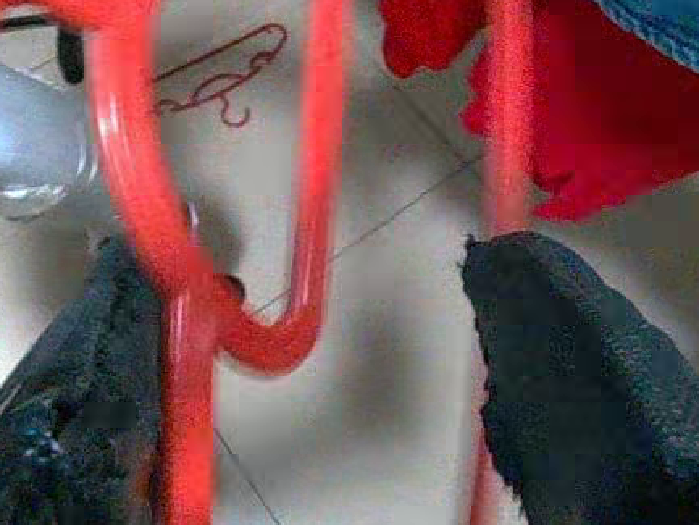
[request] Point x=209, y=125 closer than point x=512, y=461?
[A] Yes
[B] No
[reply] [B] No
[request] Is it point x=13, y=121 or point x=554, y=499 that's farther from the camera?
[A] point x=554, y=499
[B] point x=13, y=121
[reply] [B] point x=13, y=121
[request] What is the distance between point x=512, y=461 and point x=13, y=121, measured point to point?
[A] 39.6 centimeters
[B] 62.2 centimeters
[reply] [A] 39.6 centimeters
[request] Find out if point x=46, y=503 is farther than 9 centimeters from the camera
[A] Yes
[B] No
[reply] [B] No
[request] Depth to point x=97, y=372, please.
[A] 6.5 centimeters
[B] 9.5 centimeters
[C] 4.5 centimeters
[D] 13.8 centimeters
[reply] [A] 6.5 centimeters
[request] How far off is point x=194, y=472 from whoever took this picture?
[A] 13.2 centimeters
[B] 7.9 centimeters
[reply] [B] 7.9 centimeters
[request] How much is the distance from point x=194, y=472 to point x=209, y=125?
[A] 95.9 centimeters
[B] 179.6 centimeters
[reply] [A] 95.9 centimeters
